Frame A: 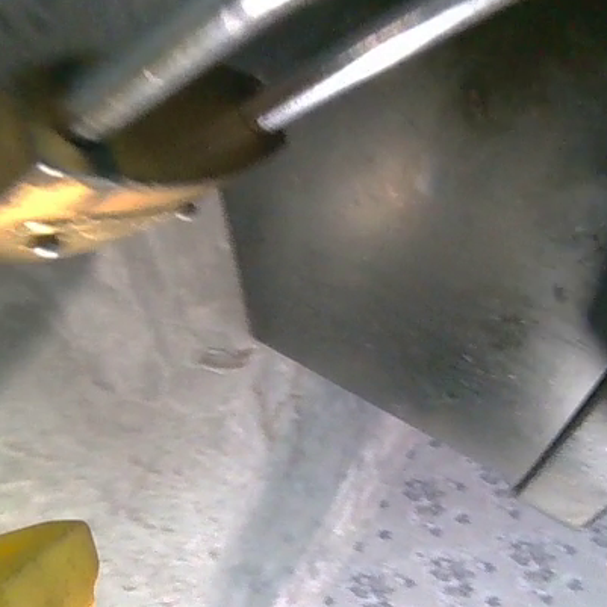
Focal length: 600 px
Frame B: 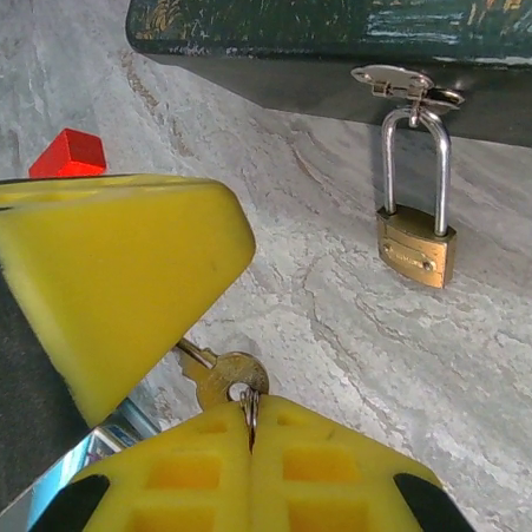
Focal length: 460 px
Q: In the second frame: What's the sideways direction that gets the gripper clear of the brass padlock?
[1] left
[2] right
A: 1
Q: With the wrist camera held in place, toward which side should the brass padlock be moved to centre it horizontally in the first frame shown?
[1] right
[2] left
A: 1
